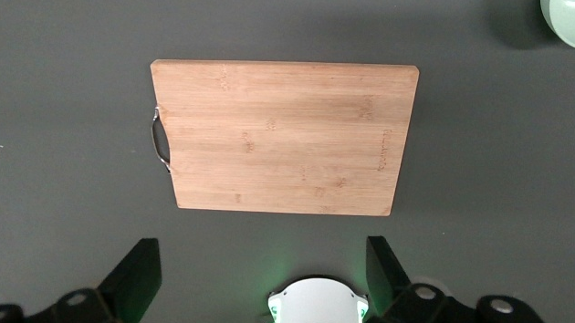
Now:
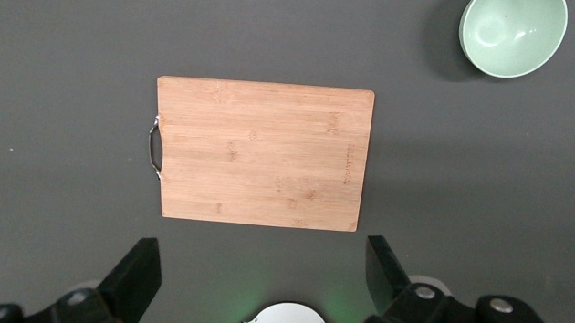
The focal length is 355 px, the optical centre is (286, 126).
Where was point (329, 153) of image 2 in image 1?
[361, 140]
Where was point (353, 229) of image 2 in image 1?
[387, 214]
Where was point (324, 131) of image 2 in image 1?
[356, 117]
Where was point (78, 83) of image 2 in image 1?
[57, 72]
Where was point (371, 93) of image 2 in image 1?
[415, 71]
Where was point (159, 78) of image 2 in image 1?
[152, 65]
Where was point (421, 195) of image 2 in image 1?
[465, 177]
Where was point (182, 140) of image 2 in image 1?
[189, 133]
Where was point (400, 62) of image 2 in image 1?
[454, 29]
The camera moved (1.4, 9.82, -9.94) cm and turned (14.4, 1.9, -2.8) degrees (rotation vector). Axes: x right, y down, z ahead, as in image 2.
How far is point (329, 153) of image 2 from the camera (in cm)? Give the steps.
In image 1: (361, 140)
Lens distortion: small
With the camera's turn undone = (361, 140) rotated by (-14.4, -1.9, 2.8) degrees = (349, 235)
Parallax in y = 235 - 153 = 82 px
Pixels from centre = 235 - 126 = 109 px
Depth = (focal length × move down - pixels from centre × move ahead) / parallax = (355 × 9.82 - 109 × (-9.94)) / 82 = (3486.1 - (-1083.46)) / 82 = 4569.56 / 82 = 55.7 cm
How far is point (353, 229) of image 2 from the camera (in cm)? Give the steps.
In image 1: (387, 214)
Lens distortion: small
With the camera's turn undone = (387, 214) rotated by (-14.4, -1.9, 2.8) degrees = (377, 321)
Parallax in y = 321 - 229 = 92 px
Pixels from centre = 321 - 126 = 195 px
Depth = (focal length × move down - pixels from centre × move ahead) / parallax = (355 × 9.82 - 195 × (-9.94)) / 92 = (3486.1 - (-1938.3)) / 92 = 5424.4 / 92 = 59.0 cm
